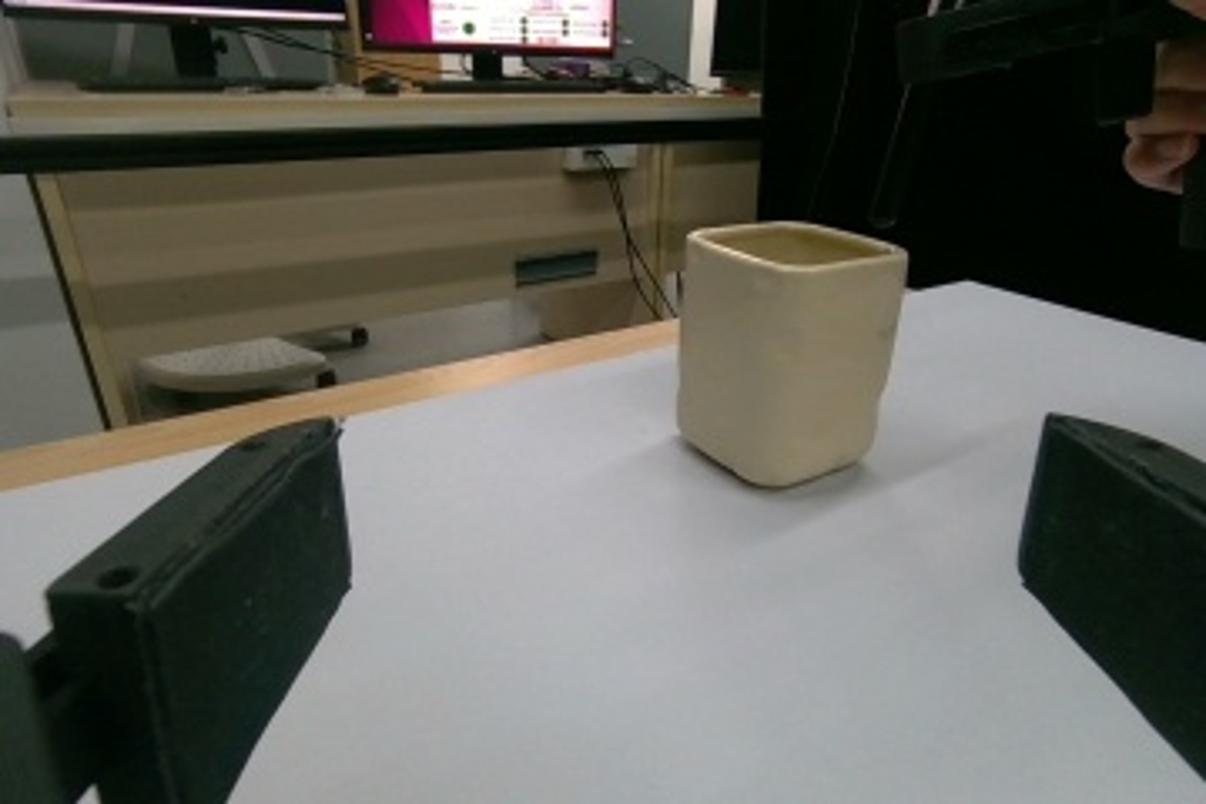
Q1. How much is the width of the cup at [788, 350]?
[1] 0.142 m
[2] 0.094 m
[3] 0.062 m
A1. 2

